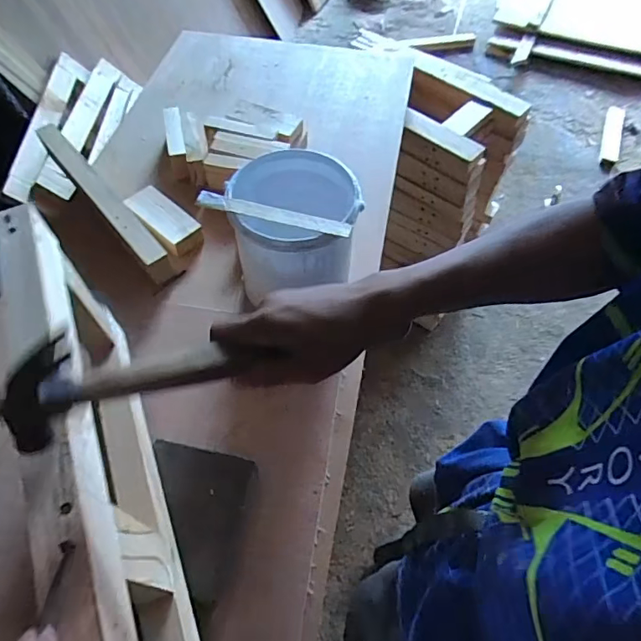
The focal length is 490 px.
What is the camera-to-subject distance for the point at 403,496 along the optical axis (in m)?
1.420

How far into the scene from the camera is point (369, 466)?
1466mm

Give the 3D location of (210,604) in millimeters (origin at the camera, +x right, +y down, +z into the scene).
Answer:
(-123, 317, 553)

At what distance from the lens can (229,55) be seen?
3.988 feet

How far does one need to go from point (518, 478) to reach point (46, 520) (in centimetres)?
35.0

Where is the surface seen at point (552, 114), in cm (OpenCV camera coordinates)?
(112.2, -99.9, 237.2)

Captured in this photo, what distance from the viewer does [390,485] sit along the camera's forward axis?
1436 millimetres

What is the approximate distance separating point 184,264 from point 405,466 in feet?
3.149

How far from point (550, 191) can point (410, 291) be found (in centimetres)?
196.1

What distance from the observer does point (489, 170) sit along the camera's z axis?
4.252 feet

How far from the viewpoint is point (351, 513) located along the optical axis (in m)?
1.396

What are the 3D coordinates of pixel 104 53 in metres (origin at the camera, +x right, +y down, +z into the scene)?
(-0.857, -1.059, 1.923)

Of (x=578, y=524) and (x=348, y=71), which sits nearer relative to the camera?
(x=578, y=524)

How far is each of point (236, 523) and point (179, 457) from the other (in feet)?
0.353

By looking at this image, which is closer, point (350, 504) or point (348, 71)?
point (348, 71)

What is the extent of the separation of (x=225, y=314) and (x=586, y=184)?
6.333 feet

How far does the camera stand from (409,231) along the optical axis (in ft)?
4.547

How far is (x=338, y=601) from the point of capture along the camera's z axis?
1297mm

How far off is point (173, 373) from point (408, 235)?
3.732 ft

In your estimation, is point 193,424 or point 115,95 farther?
point 115,95

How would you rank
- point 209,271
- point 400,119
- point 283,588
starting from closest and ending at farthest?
point 283,588, point 209,271, point 400,119

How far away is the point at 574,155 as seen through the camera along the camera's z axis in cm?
220.6

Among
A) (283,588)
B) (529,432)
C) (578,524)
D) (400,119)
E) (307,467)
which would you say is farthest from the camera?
(400,119)
